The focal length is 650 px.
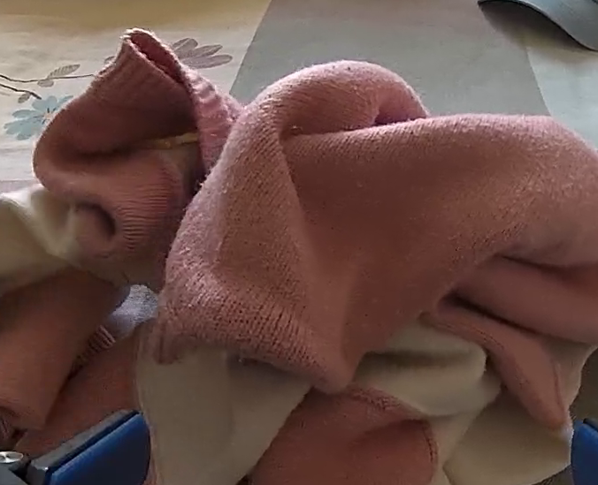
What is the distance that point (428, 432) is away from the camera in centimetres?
22.0

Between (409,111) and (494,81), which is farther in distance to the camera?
(494,81)

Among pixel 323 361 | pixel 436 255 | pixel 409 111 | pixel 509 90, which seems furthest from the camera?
pixel 509 90

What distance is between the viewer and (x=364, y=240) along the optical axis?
0.20m

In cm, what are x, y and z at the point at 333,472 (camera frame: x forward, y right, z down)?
(20.4, 1.0, 7.4)

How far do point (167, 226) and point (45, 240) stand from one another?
0.157ft

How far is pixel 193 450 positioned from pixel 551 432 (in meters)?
0.14

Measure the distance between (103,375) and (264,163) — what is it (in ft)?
0.38

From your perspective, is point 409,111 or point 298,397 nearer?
point 298,397

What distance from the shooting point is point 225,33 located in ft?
1.88

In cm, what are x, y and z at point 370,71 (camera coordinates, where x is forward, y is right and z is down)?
(22.5, 2.4, -6.0)

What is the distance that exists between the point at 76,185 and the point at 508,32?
477 mm

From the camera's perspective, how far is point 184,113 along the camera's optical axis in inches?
8.88

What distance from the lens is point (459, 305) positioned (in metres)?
0.23

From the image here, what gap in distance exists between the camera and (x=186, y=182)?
22.8 cm

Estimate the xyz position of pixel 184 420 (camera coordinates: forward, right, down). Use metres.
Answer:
(0.204, -0.037, 0.057)

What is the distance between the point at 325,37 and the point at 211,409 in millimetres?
426

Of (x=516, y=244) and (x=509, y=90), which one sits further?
(x=509, y=90)

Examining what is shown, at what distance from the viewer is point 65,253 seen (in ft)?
0.75

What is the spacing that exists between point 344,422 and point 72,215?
0.389 feet

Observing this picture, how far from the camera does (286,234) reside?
0.18 meters

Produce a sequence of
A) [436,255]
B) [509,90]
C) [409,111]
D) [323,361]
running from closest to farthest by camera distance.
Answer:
[323,361]
[436,255]
[409,111]
[509,90]

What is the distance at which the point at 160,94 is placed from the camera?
8.70 inches
